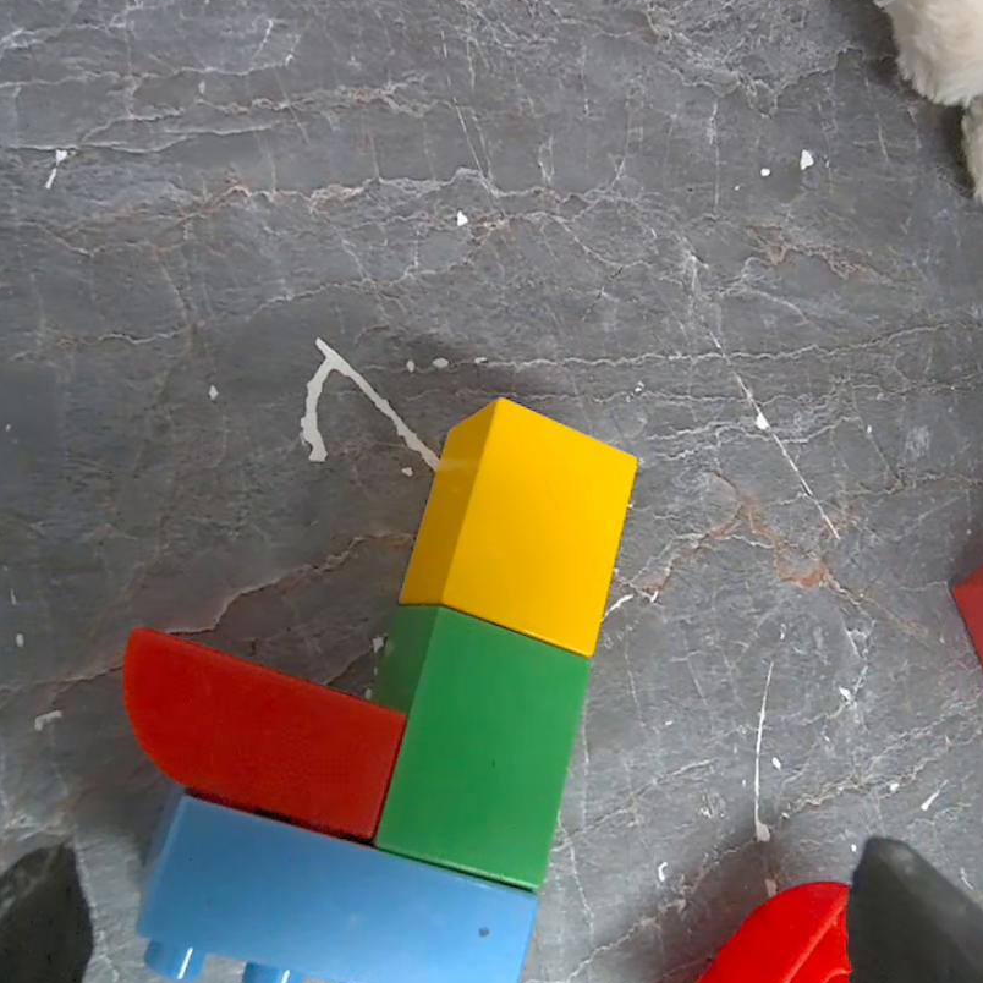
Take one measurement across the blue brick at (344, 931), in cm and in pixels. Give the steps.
Real size ≈ 6.4 cm
Edges: (149, 879), (520, 978)
Size in pixels = sqrt((520 - 149)^2 + (978 - 879)^2) = 384 px
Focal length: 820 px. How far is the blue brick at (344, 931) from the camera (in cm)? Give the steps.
Depth = focal length * real size / size in pixels = 820 * 6.4 / 384 = 13.7 cm
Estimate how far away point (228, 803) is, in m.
0.132
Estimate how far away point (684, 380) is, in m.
0.211
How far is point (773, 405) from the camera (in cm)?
21.9
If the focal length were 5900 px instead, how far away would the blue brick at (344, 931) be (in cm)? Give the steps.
Depth = focal length * real size / size in pixels = 5900 * 6.4 / 384 = 98.3 cm
